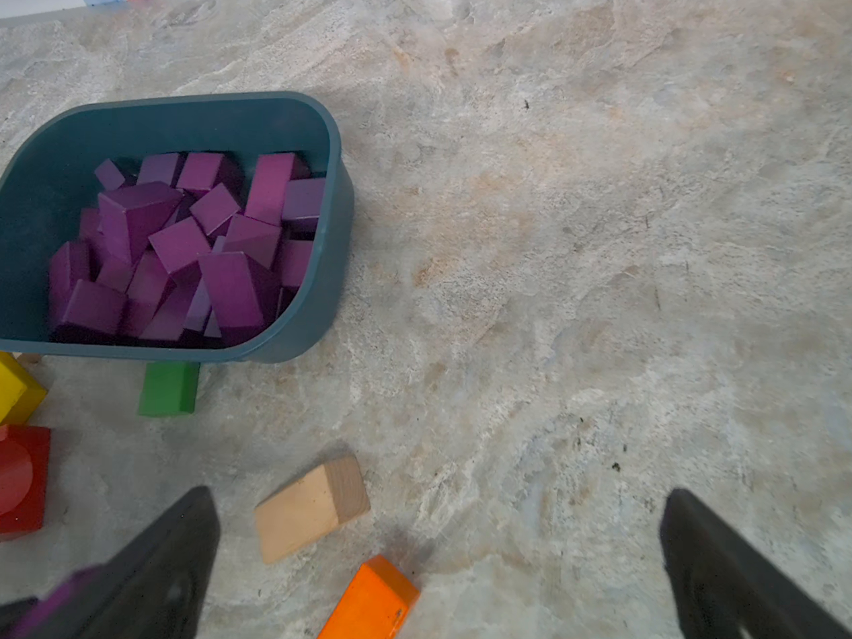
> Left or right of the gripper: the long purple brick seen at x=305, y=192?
left
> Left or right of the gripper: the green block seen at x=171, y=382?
left
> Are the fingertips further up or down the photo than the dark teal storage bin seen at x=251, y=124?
down
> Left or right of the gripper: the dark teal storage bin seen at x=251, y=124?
left
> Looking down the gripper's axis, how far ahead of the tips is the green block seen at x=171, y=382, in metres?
0.167 metres
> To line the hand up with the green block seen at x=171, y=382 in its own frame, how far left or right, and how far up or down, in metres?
left by 0.183 metres / down by 0.115 metres
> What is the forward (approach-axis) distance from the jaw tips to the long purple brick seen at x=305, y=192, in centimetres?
23.1 centimetres
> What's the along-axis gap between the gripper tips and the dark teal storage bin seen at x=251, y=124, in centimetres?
25.2 centimetres
